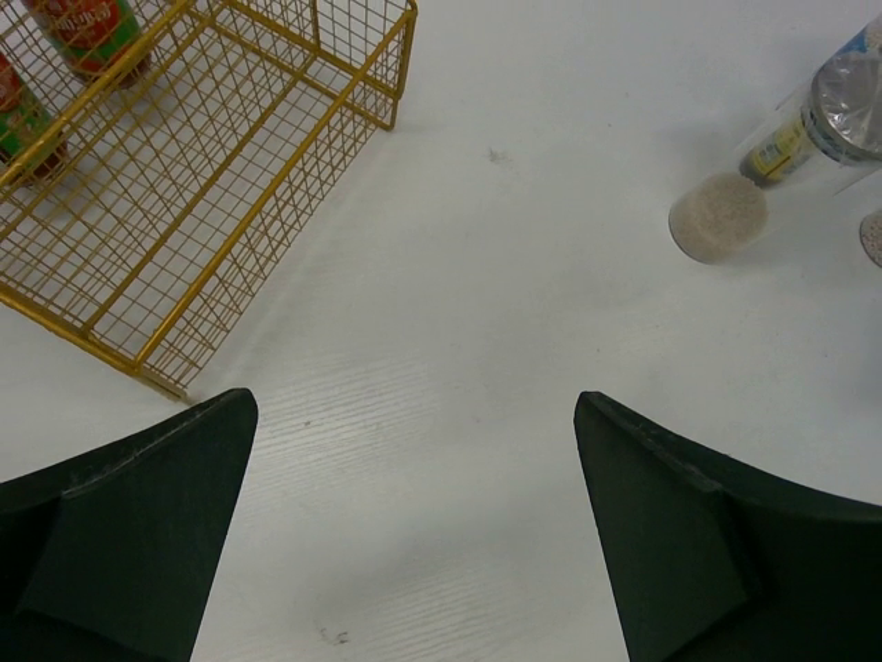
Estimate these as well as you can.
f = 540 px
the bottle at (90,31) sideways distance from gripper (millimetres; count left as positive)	+197
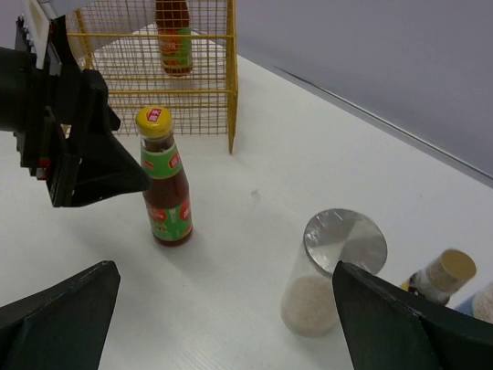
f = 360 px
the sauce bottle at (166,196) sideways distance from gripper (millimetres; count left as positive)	+62
